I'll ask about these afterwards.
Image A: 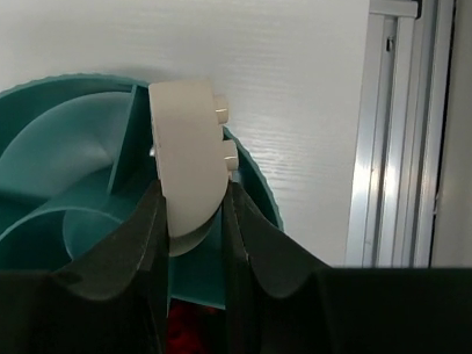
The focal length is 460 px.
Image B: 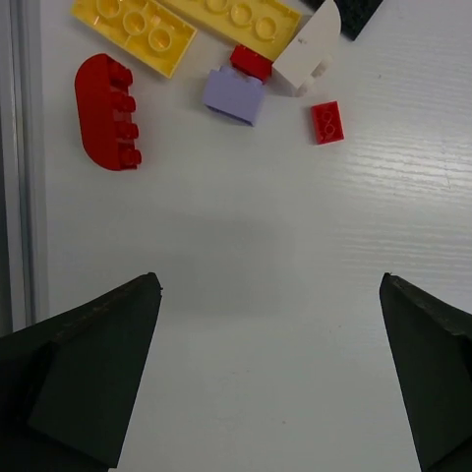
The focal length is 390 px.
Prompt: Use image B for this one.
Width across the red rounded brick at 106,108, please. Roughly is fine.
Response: 3 centimetres

